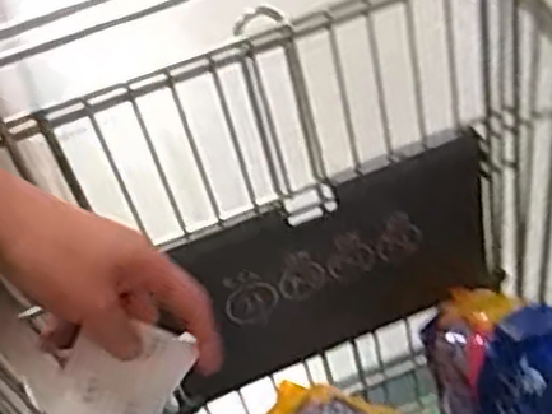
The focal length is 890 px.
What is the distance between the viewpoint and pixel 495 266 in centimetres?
68.9

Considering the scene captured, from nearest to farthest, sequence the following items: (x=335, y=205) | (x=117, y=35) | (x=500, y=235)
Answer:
(x=335, y=205), (x=500, y=235), (x=117, y=35)

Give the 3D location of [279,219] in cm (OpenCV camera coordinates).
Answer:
(0.3, 0.9, 59.9)

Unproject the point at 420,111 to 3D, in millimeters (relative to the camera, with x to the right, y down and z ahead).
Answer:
(95, -63, 586)

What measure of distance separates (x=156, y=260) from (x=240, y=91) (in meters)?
0.127

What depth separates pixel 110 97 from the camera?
0.510 meters

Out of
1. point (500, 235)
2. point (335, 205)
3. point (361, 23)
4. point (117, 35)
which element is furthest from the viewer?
point (117, 35)

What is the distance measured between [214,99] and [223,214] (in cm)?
8.2

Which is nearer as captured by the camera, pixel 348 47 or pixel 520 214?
pixel 348 47

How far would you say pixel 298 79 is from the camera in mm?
542

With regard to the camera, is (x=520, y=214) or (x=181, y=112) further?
(x=520, y=214)

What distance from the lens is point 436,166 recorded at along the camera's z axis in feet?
2.017

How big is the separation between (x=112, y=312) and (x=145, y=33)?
0.378 m

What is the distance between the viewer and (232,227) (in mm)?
588

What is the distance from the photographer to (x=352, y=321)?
674 mm

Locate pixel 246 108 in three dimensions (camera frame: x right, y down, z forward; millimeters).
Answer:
(-17, -59, 544)

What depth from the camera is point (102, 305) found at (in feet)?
1.445

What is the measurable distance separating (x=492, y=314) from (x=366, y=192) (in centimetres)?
16.2

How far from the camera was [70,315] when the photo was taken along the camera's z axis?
0.444 metres

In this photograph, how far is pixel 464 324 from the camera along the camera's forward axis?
674 mm

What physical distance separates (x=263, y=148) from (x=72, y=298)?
178 mm

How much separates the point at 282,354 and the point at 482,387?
0.517ft
